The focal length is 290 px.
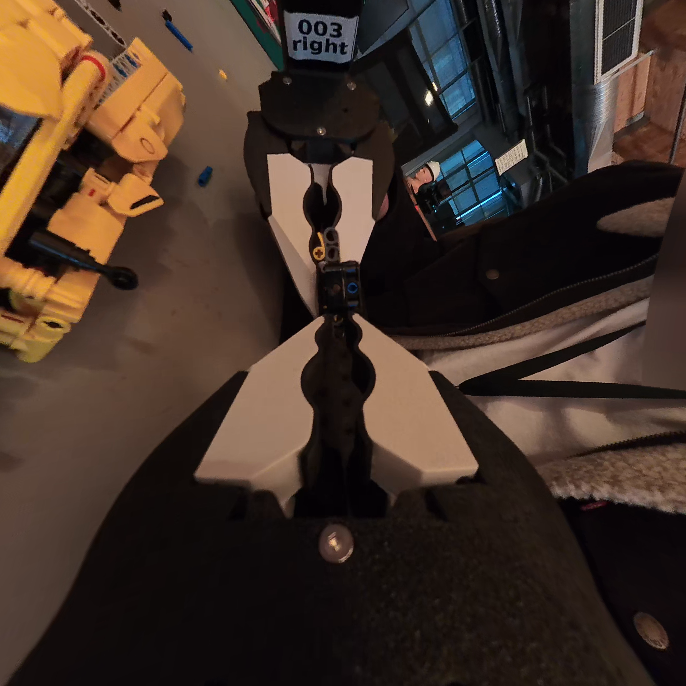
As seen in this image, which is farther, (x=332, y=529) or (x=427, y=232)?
(x=427, y=232)

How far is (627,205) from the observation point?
0.293 m

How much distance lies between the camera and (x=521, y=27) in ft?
12.424

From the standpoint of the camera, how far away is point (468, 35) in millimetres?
4577

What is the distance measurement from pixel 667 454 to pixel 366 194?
0.248 meters

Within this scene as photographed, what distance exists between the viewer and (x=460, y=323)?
332mm

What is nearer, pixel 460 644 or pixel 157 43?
pixel 460 644

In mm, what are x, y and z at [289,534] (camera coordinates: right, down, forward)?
(-9, 34, 51)

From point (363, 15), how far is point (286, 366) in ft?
21.952

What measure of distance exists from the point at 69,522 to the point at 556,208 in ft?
1.506

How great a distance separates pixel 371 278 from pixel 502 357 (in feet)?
0.582

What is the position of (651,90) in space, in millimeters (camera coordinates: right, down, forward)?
(3409, -2786, 3181)

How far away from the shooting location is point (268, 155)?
6.64 inches

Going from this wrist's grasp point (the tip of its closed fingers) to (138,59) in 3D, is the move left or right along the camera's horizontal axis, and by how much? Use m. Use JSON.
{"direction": "left", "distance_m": 0.102}

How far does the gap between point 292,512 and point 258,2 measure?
96.5cm

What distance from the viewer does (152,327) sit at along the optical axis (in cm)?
14.0

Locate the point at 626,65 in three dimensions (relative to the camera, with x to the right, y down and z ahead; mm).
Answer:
(2661, -2601, 2701)

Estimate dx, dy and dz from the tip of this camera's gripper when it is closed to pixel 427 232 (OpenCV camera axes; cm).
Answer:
(11.6, -13.8, 24.4)

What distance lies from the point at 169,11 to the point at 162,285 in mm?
333

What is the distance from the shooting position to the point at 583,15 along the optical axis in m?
2.549

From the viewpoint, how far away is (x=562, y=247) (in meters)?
0.311

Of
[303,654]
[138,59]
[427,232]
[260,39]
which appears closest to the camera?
[303,654]

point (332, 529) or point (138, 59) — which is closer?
point (332, 529)

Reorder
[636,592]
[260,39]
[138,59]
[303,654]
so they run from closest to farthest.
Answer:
[303,654]
[138,59]
[636,592]
[260,39]

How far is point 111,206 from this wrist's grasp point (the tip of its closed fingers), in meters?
0.102

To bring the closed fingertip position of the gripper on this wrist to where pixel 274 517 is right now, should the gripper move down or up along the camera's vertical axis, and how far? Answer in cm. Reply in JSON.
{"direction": "down", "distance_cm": 4.8}

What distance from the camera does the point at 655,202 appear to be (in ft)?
0.885
